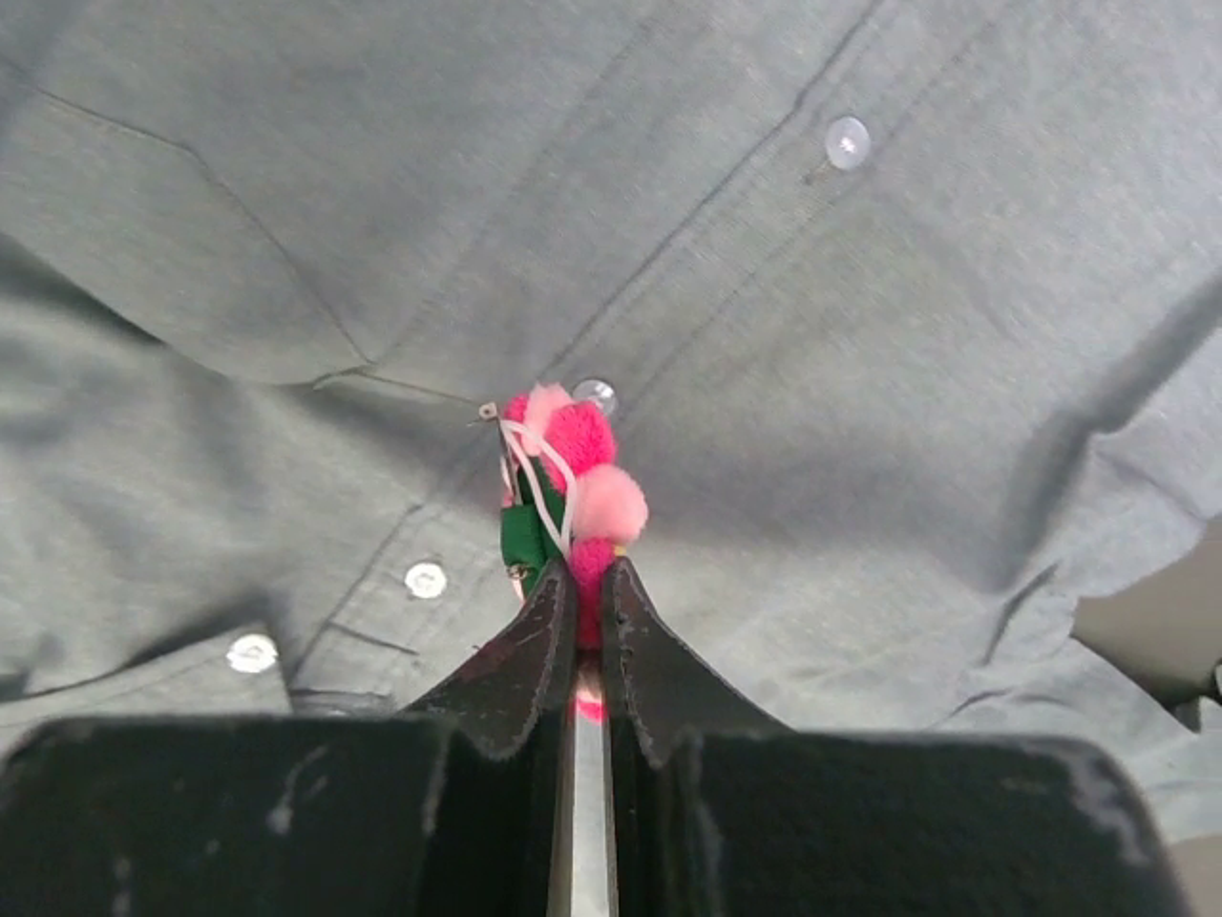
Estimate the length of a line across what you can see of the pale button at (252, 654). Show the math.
Physical size ≈ 1.3 cm
Opposite edges: (228, 654), (277, 654)
Size in pixels = 277 - 228 = 49 px
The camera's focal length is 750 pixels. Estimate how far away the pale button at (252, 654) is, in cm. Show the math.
Distance from the camera = focal length · physical size / size in pixels = 750 · 1.3 / 49 = 19.9 cm
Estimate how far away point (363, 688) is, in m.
0.233
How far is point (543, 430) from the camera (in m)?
0.148
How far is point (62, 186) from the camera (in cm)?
14.4
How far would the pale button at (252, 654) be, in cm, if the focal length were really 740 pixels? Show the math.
Distance from the camera = focal length · physical size / size in pixels = 740 · 1.3 / 49 = 19.6 cm
